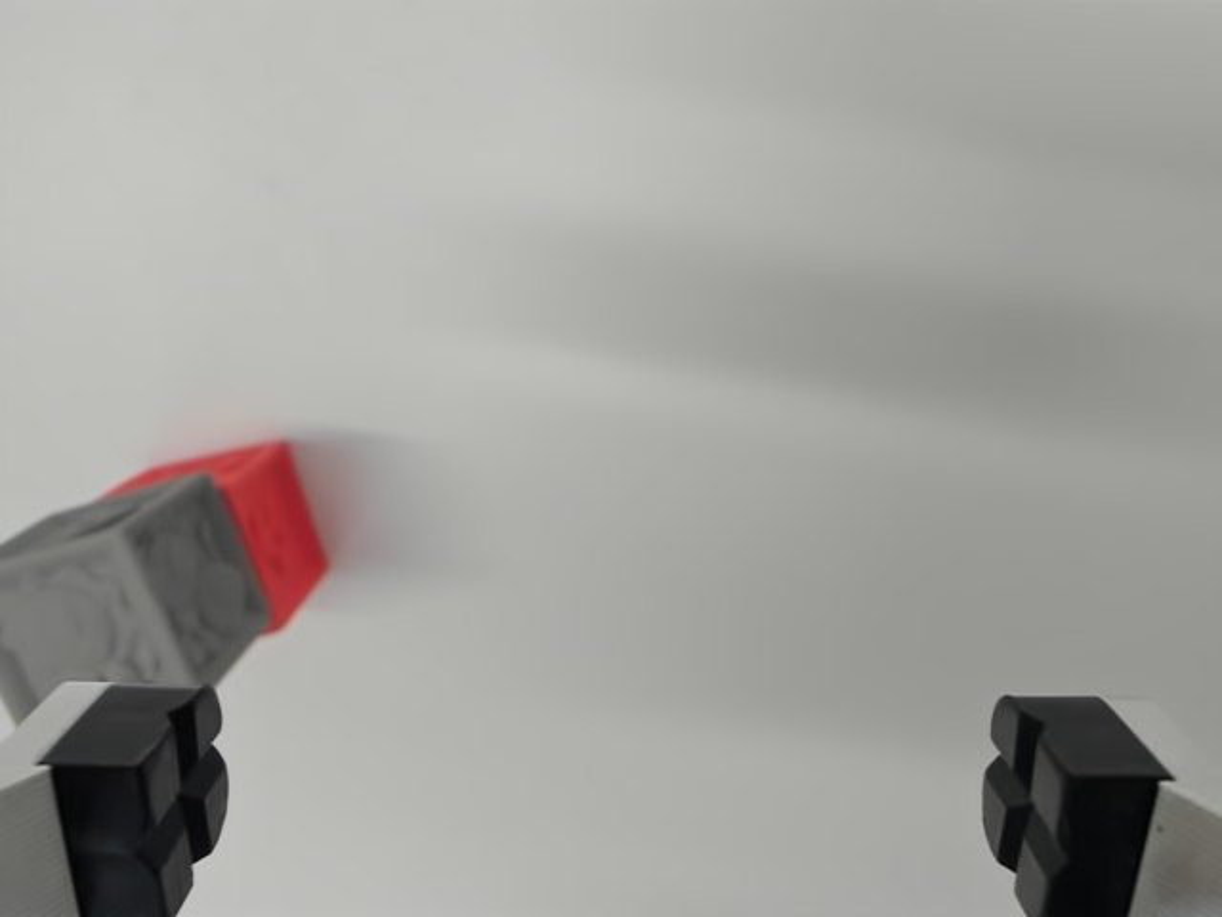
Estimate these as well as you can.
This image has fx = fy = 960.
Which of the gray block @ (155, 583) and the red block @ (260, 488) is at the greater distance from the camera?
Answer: the red block
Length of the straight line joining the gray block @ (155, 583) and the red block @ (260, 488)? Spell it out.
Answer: three inches
